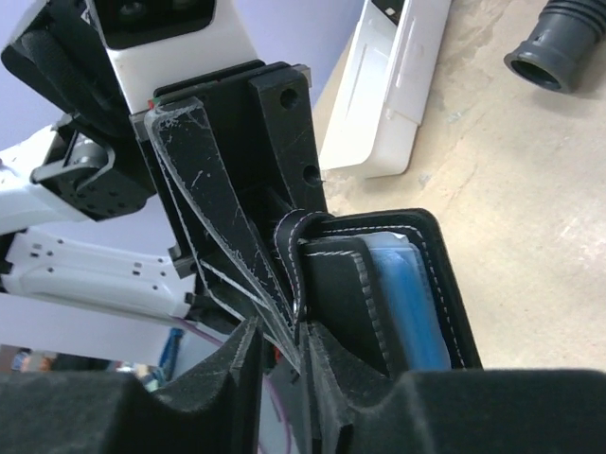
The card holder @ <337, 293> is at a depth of 11.3 cm.
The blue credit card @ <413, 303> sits 10.4 cm from the camera.
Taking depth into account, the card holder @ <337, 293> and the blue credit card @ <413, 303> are 2.1 cm apart.
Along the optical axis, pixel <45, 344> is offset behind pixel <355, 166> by 53.8 cm.
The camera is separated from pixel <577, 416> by 3.2 cm.
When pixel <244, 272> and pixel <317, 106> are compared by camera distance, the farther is pixel <317, 106>.
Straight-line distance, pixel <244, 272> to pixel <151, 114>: 6.8 cm.
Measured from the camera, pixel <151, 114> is 14.6 cm away.
